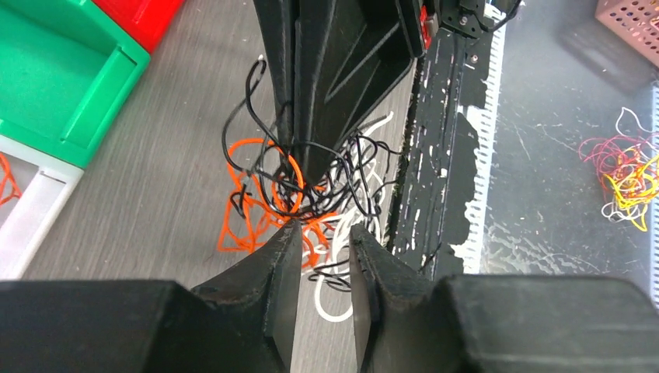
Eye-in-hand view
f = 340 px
**Question:** How far is the green bin seen at [74, 61] laterally from where the fingertips are in mm?
**Answer:** Should be 241 millimetres to the left.

**Question:** Estimate how much forward motion is left before the fingertips draw level with the green bin seen at [74, 61]. In mm, please.
**Answer:** 214 millimetres from the fingertips.

**Question:** Fingertips to the red bin seen at [143, 15], what's the distance in mm?
**Answer:** 284 millimetres.

